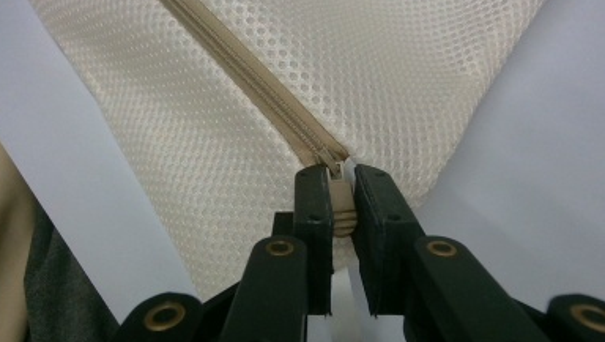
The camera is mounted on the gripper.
Say whether the zipper at pixel (237, 70) is located less than 3.7in from the camera that shot this. Reply YES or NO. NO.
I'd like to know the distance between the zipper at pixel (237, 70) and the point at (533, 98). 5.3in.
Could you work out the distance between the point at (21, 263) and the point at (131, 79)? 5.4in.
How far do you reckon the point at (70, 308) is from the point at (197, 175)? 5.0in.
Camera distance of the point at (131, 79)? 6.5in.
Figure out whether the point at (533, 98) or the point at (300, 109) is nearer the camera. The point at (300, 109).
what is distance of the point at (197, 175) to the camera 5.6in.
